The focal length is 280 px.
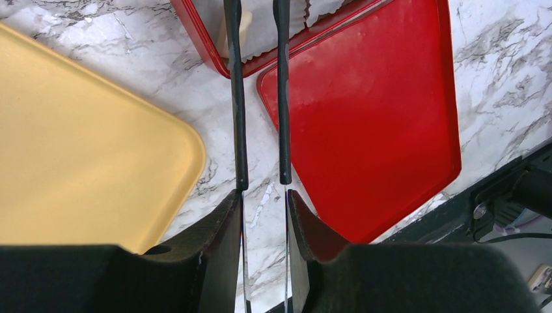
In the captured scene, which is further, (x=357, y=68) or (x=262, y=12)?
(x=357, y=68)

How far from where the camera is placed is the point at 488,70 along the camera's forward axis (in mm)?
335

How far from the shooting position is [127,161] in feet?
0.712

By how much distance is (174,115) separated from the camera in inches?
8.64

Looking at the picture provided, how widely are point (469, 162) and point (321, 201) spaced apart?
0.783 ft

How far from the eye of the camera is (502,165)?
42.6cm

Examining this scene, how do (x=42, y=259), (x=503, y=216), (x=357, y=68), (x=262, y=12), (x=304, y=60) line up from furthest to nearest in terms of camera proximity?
(x=503, y=216), (x=357, y=68), (x=304, y=60), (x=262, y=12), (x=42, y=259)

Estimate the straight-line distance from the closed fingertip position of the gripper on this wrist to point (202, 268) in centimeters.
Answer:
8.7

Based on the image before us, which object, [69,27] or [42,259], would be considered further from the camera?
[69,27]

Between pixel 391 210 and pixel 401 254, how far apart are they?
358 millimetres

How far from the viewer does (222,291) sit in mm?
85

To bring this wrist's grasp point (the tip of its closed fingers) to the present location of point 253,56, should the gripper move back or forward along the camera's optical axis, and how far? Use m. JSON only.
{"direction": "forward", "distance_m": 0.068}

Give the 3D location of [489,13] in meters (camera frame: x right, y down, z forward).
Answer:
(0.228, -0.159, 0.303)

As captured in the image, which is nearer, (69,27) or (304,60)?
(69,27)

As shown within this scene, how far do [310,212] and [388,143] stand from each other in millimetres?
239

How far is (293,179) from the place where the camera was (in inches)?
11.24

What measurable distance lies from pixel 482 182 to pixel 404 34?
0.947ft

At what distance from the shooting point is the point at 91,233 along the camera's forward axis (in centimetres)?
22.7

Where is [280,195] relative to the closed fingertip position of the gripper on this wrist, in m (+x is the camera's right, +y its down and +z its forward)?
(0.009, 0.017, 0.139)

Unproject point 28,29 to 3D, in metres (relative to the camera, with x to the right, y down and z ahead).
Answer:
(-0.151, -0.079, 0.169)

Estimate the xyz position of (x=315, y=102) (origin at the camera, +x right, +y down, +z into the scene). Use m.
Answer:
(0.034, -0.053, 0.260)

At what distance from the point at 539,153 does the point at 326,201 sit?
1.293ft

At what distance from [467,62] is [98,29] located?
0.359 meters

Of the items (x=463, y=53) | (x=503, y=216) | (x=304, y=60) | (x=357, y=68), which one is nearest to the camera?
(x=304, y=60)

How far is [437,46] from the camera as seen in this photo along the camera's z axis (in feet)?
0.952

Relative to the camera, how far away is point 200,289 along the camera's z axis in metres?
0.062

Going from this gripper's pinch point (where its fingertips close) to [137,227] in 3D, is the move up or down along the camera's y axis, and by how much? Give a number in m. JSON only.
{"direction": "down", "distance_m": 0.039}
